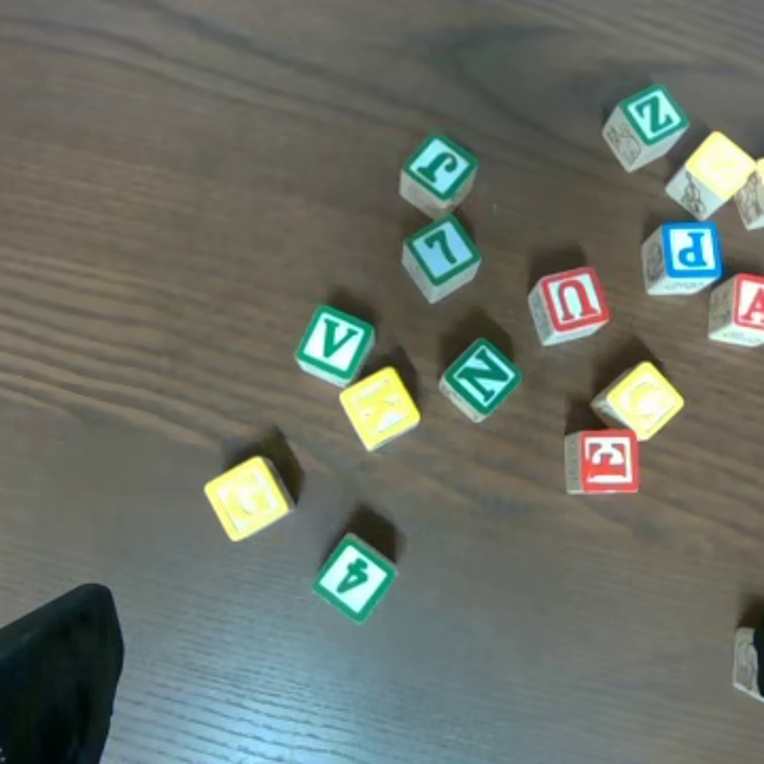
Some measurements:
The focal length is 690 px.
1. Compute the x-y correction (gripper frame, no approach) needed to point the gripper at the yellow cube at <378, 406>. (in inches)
The alignment correction needed for the yellow cube at <378, 406> in gripper coordinates is 1.0 in left and 3.3 in down.
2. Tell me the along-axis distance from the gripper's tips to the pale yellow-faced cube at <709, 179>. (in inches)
Depth-wise, along the approach, the pale yellow-faced cube at <709, 179> lies in front of the fingers by 12.1 in.
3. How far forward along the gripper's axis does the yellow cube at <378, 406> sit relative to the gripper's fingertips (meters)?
Moving straight along its axis, the tool tip reaches the level of the yellow cube at <378, 406> after 0.224 m.
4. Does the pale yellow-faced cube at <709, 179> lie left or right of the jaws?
Measured against the claw, the pale yellow-faced cube at <709, 179> lies right.
